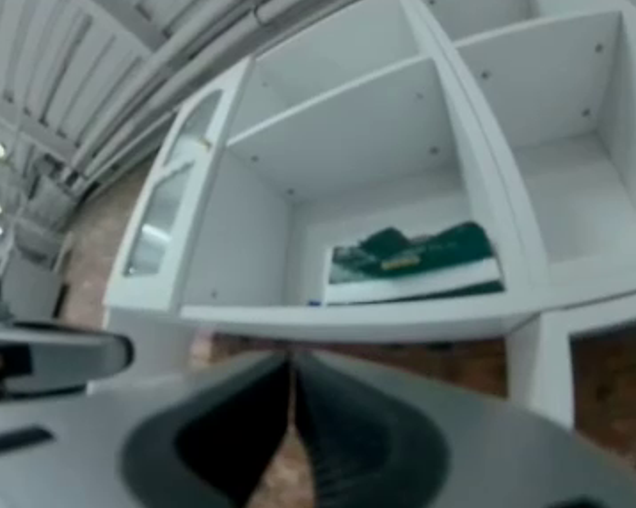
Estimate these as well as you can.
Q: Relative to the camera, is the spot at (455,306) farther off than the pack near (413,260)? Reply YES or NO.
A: NO.
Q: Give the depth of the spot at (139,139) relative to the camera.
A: 173.8 centimetres.
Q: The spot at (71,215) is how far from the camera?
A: 301.6 centimetres.
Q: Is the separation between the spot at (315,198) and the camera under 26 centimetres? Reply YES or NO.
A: NO.
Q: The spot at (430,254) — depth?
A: 22.6 centimetres.
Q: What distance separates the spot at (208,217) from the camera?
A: 42.1 centimetres.
